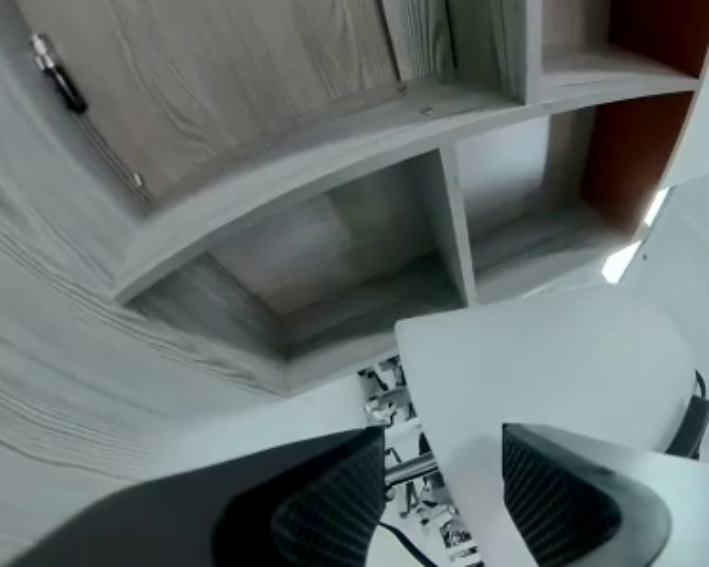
Operator: i need the depth for the spot at 313,255
A: 0.22 m
B: 0.40 m
Robot: B
Operator: What depth would a depth sensor at the camera report for the spot at 660,292?
A: 0.32 m
B: 1.50 m
C: 0.70 m
D: 0.15 m
Robot: B
Operator: From this vantage point, how far off is the spot at 582,50?
A: 0.57 m
B: 0.33 m
C: 0.11 m
D: 0.19 m
Robot: D
Operator: Checking: how far is the spot at 431,516 from my camera right now?
A: 1.57 m
B: 2.35 m
Robot: B
Operator: Give me the range from the camera to the spot at 560,186.
A: 0.36 m
B: 0.24 m
Robot: A
Operator: Can you tell if the spot at 571,207 is more than 0.6 m away from the camera?
A: Yes
B: No
Robot: B
